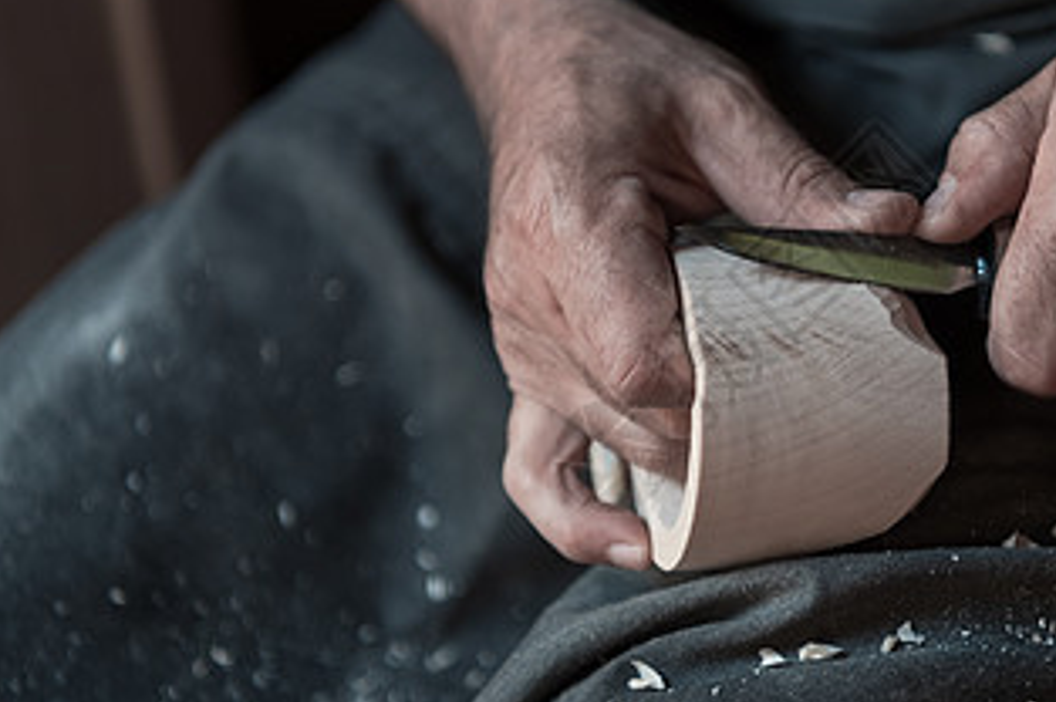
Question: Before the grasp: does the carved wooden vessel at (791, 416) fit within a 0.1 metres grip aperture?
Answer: Yes

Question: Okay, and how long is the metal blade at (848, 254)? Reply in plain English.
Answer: Around 0.07 metres, longest side.

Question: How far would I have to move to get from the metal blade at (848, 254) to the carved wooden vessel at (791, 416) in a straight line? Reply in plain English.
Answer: Somewhere around 0.05 metres.

